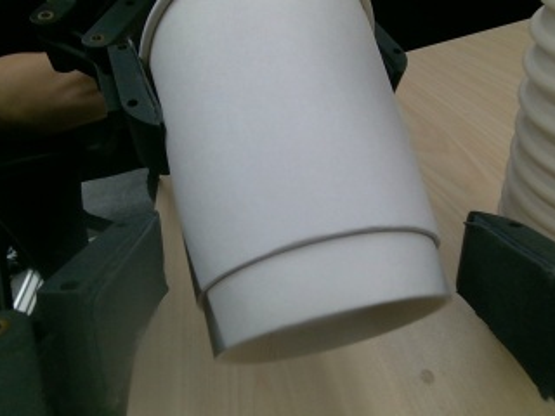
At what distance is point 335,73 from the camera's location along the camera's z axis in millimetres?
89

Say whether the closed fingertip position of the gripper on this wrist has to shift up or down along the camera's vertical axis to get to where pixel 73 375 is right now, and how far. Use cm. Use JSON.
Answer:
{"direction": "down", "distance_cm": 2.2}

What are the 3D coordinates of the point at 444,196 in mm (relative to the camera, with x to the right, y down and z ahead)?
(121, -8, 271)

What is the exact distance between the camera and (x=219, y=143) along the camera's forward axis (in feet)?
0.285

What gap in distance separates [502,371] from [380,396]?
0.185 feet

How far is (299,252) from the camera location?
7.5cm

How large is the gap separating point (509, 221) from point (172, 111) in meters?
0.088

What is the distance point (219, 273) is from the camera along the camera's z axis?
0.265 ft

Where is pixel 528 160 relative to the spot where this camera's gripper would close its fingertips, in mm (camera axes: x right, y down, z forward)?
(89, -25, 33)

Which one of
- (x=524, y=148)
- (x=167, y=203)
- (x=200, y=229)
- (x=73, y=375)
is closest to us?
(x=73, y=375)

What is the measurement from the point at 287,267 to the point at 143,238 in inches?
1.29

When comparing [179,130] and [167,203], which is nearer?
[179,130]

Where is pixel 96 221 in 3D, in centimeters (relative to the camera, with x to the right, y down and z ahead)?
(-57.6, 4.1, 119.5)

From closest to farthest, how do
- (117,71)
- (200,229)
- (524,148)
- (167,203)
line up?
1. (200,229)
2. (117,71)
3. (524,148)
4. (167,203)

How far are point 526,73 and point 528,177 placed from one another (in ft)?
0.128

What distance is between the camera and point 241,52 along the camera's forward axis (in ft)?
0.294

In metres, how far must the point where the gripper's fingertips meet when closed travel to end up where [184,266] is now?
0.177

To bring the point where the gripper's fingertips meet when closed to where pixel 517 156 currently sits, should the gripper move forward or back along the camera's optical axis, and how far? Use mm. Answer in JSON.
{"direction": "forward", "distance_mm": 41}

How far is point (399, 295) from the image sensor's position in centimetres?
7.4

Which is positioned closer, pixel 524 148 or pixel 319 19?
pixel 319 19

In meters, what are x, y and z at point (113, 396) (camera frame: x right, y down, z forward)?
(-0.030, 0.034, 0.067)

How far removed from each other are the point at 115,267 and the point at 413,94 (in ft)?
1.310

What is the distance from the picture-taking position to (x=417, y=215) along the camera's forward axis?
0.083 metres

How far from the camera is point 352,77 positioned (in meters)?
0.091

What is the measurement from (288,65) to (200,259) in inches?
1.95

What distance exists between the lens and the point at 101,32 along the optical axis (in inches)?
4.73
